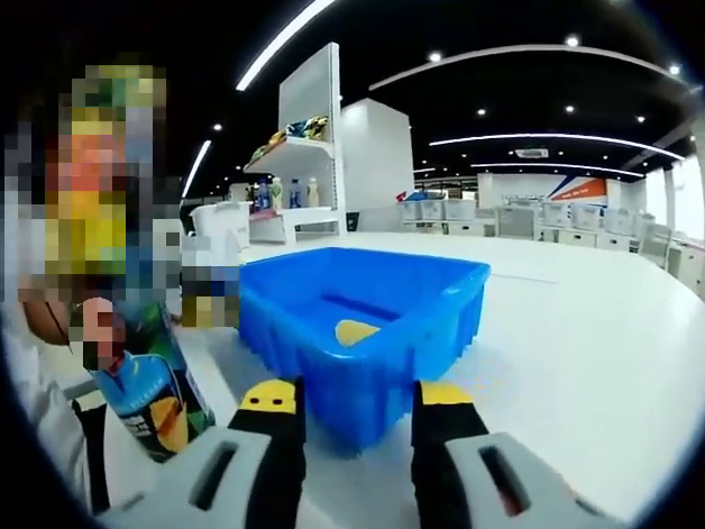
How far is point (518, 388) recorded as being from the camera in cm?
12.2

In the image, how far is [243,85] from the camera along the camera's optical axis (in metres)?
1.943

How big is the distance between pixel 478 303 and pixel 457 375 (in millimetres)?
59

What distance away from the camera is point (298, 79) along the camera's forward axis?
1345 millimetres

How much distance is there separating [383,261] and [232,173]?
243.17 inches

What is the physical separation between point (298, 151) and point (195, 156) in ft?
15.097

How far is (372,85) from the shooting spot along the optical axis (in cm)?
262.1

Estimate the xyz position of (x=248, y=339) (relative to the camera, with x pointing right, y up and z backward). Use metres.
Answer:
(-0.091, -0.065, -0.184)

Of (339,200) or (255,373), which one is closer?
(255,373)

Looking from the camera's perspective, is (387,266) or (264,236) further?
(264,236)

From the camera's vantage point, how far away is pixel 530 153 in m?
4.171

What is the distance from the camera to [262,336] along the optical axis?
0.474ft

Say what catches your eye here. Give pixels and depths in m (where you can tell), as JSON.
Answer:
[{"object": "can", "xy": [154, 400]}, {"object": "blue box", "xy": [373, 304], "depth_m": 0.266}]

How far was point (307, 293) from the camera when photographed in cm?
31.1

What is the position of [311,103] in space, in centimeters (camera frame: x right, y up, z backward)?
(-28.0, 104.9, -127.4)

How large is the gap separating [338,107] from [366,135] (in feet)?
5.376

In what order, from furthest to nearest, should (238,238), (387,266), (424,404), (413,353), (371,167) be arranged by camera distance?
1. (371,167)
2. (238,238)
3. (387,266)
4. (413,353)
5. (424,404)

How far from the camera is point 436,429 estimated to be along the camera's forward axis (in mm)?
61
